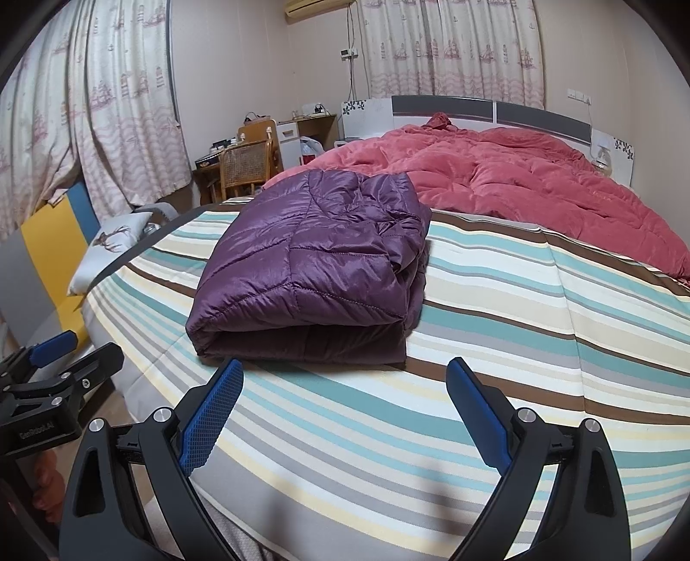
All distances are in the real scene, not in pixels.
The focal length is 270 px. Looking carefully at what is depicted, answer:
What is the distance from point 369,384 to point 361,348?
0.031m

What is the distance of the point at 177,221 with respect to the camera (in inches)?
29.43

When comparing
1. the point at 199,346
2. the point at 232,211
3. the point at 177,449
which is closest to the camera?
the point at 177,449

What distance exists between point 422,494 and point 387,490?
0.079 feet

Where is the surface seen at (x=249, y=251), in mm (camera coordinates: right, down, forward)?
(-88, -31, 230)

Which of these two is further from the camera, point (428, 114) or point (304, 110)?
point (304, 110)

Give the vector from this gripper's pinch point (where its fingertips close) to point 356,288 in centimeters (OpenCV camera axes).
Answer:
(0.7, -3.5, 5.1)

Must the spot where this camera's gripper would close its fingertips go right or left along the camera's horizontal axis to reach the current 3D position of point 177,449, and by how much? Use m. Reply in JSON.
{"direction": "left", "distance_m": 0.048}

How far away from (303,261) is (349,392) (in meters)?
0.110

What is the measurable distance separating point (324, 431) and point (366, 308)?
9.8 cm

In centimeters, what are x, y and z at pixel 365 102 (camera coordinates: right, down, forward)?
(18.6, -169.0, 200.9)

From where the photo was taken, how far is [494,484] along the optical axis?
11.9 cm

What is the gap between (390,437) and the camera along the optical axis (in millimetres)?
166

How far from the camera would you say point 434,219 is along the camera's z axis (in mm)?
450

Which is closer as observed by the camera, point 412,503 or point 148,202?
point 412,503

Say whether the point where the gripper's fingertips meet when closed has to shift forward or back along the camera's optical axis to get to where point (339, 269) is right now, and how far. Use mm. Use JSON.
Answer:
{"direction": "forward", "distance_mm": 61}

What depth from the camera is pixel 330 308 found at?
0.182m

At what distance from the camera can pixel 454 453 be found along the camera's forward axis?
0.147 metres

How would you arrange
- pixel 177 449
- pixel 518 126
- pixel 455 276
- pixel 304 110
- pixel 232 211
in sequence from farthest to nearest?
pixel 304 110
pixel 518 126
pixel 232 211
pixel 455 276
pixel 177 449

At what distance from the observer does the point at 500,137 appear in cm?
140.1

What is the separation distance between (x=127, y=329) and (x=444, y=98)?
2.434 m

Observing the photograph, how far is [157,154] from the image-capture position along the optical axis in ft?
4.103

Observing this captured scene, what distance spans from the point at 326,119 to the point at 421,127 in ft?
3.952

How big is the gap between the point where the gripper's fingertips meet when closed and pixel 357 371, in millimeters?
94

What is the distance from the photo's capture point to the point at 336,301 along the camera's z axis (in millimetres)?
181

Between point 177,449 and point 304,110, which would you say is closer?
point 177,449

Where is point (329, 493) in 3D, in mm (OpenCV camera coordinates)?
(-11, 138, 135)
